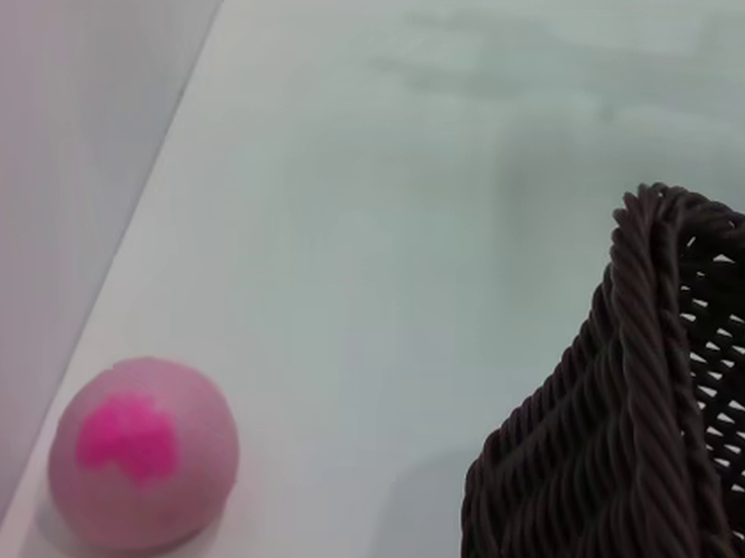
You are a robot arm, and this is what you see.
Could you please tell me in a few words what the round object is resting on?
A white, smooth surface
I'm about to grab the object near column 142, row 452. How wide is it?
Best guess: 6.1 centimeters.
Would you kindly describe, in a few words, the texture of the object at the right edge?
Woven, rope-like wicker
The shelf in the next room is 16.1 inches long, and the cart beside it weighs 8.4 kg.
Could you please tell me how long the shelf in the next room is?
The shelf in the next room is 16.1 inches long.
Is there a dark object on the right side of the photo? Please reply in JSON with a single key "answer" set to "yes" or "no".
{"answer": "yes"}
